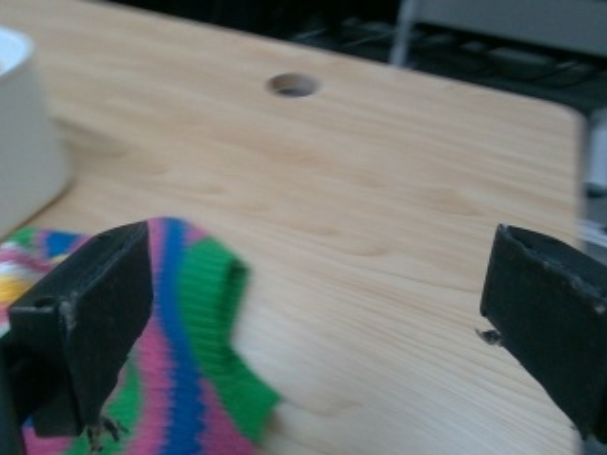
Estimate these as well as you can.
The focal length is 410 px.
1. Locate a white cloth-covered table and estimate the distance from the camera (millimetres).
can't see any white cloth-covered table
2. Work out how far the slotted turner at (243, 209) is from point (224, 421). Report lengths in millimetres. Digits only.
no slotted turner in view
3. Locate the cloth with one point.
(188, 380)
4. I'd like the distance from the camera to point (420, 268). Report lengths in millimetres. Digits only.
253
